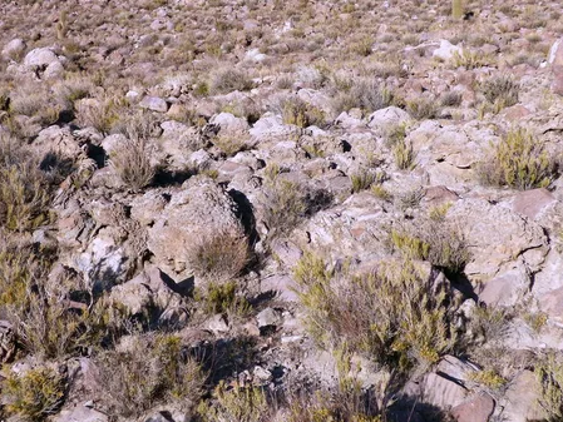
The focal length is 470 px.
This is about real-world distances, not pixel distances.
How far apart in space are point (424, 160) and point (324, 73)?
426 cm

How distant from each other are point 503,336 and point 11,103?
8.31 m

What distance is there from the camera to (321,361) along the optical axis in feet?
10.5

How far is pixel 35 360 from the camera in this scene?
3078mm

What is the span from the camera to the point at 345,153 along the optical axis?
6.03 meters

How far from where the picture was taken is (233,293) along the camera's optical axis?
12.6ft

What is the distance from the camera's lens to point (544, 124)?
5.72m

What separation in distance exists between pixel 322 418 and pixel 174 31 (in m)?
14.5

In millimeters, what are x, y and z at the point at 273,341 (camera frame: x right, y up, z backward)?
(-56, -940, -3414)

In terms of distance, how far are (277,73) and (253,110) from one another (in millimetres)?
2661

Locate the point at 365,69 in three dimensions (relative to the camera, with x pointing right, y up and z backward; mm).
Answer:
(1619, 2740, -9221)

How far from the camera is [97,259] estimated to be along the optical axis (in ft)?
14.0

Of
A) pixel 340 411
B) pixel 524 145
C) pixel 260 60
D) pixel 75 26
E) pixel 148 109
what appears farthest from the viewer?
pixel 75 26

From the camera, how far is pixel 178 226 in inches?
169

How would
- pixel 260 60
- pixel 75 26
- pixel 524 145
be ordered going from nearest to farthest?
pixel 524 145
pixel 260 60
pixel 75 26

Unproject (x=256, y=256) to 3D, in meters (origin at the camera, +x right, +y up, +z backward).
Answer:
(-0.23, -0.42, -4.36)

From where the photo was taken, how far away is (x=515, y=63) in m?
8.88

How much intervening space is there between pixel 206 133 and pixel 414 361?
449cm

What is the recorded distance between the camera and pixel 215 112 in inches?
310

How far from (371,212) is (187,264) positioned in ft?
6.04

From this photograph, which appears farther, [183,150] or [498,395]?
[183,150]

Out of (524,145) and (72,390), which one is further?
(524,145)

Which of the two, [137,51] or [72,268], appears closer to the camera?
[72,268]
